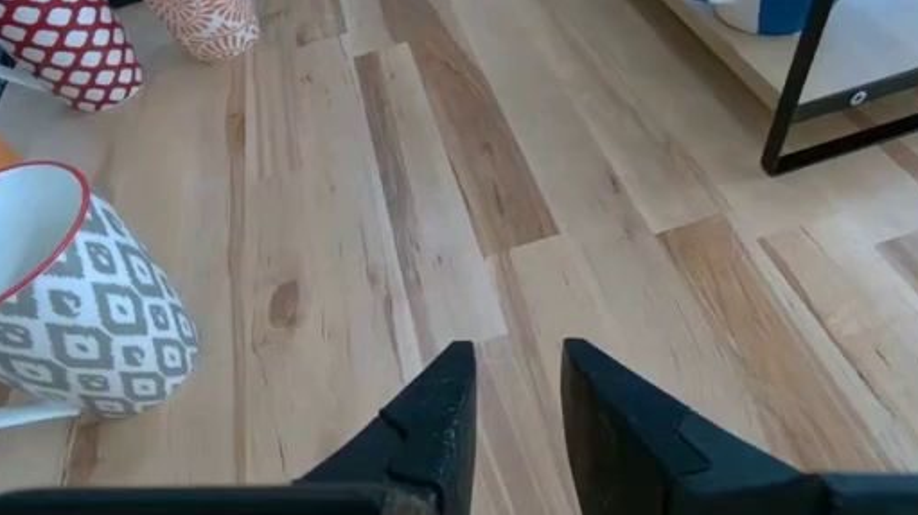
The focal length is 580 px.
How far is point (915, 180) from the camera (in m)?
0.29
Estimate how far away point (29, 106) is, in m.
0.50
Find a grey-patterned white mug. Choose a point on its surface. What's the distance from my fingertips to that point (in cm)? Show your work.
Where the fingertips would meet: pixel (522, 363), depth ≈ 10.9 cm
Grey-patterned white mug: pixel (29, 293), depth ≈ 20.9 cm
Forward = object depth - fingertip depth = 20.9 - 10.9 = 10.0 cm
Right of the fingertips ≈ -16.8 cm
Down from the fingertips ≈ -0.8 cm
Straight-line distance = √(forward² + right² + down²) = √(10.0² + (-16.8)² + (-0.8)²) = 19.6 cm
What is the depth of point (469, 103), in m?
0.40
